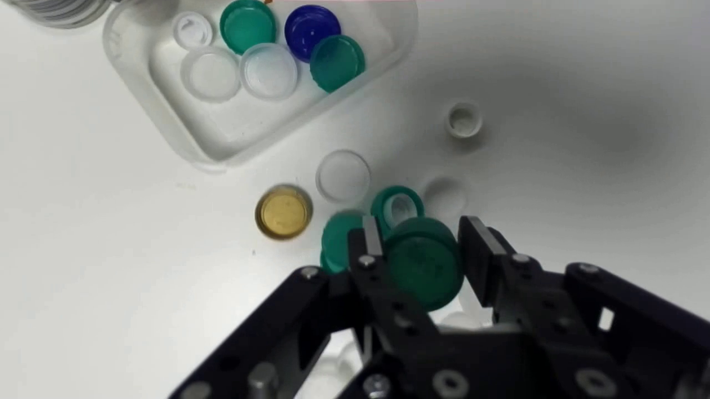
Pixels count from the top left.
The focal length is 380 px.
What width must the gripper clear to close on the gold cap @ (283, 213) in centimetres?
That'd be about 4 cm.
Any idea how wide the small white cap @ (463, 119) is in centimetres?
About 3 cm, judging by the image.
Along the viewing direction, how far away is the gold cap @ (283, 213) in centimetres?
The camera is 28 cm from the gold cap @ (283, 213).
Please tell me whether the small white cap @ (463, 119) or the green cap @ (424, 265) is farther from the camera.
The small white cap is deeper.
